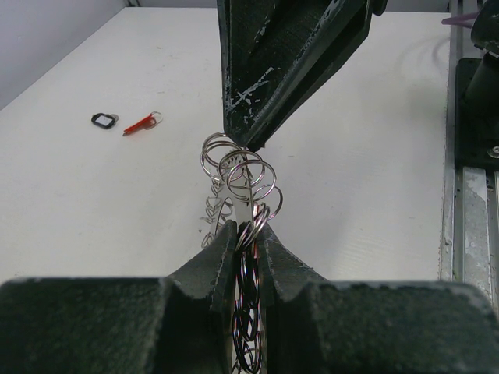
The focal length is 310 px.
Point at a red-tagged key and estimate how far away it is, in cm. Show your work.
Position in the image: (146, 124)
Edges: (129, 134), (160, 114)
Size in the image = √((160 − 129)² + (134 − 114)²) = 37 px
True size ≈ 5.5 cm
Depth = focal length × true size ÷ size in the image = 310 × 5.5 ÷ 37 = 46.1 cm
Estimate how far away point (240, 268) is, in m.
0.121
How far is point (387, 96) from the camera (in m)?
0.414
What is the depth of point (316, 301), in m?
0.038
